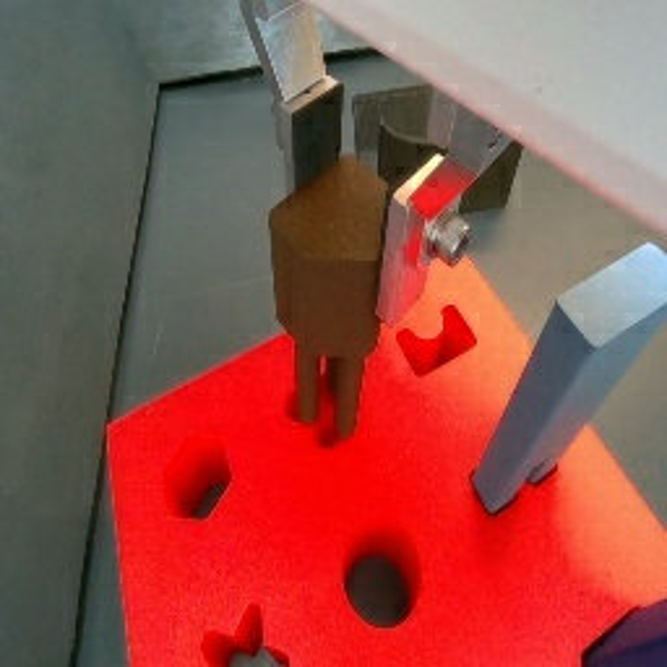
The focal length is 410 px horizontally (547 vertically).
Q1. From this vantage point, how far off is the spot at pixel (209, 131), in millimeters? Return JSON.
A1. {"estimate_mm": 434}

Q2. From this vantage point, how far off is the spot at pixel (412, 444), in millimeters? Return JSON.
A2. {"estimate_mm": 208}

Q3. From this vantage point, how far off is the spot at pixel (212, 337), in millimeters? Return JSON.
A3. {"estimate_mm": 308}

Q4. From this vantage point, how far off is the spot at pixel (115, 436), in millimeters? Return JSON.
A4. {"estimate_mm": 218}

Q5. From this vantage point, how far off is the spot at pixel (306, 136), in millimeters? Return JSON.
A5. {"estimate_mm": 134}

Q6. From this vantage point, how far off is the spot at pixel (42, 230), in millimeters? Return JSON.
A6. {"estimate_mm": 289}

